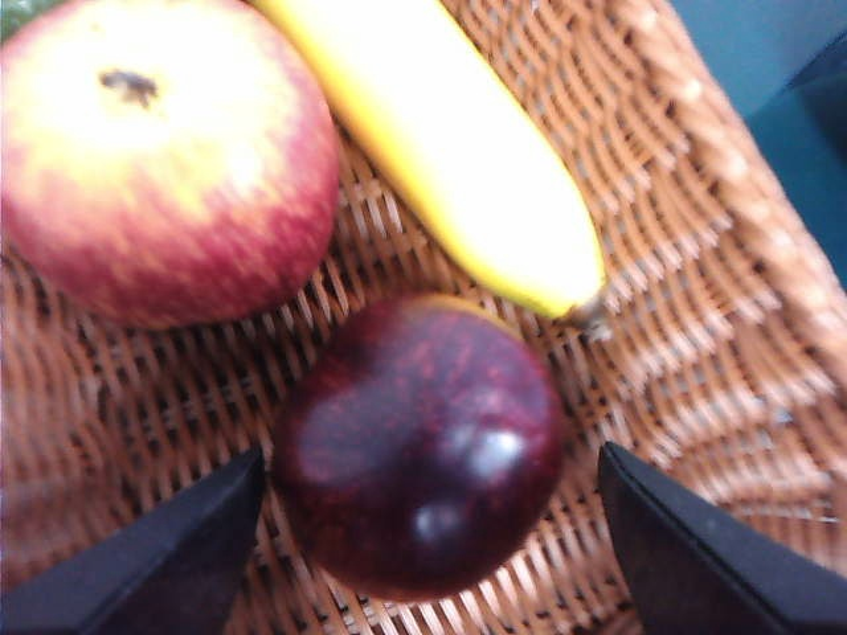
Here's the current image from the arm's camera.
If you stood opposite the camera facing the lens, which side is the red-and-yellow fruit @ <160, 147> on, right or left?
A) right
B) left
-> A)
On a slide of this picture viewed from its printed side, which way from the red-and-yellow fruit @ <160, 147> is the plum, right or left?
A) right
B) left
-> A)
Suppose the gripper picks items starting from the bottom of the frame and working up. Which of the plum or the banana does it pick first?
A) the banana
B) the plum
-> B)
